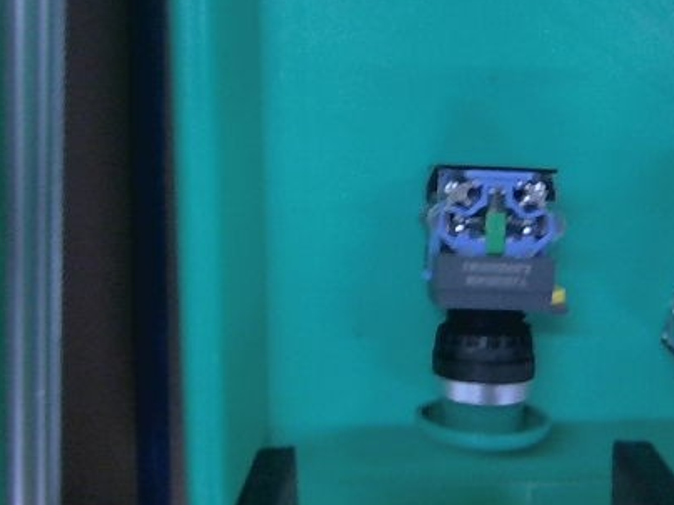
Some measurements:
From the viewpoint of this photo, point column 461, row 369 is 224mm away.
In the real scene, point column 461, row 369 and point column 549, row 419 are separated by 44mm, point to point.
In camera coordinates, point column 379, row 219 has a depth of 243mm.
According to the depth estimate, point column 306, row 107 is 237mm from the camera.
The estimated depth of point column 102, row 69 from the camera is 236mm.
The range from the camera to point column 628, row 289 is 244mm.
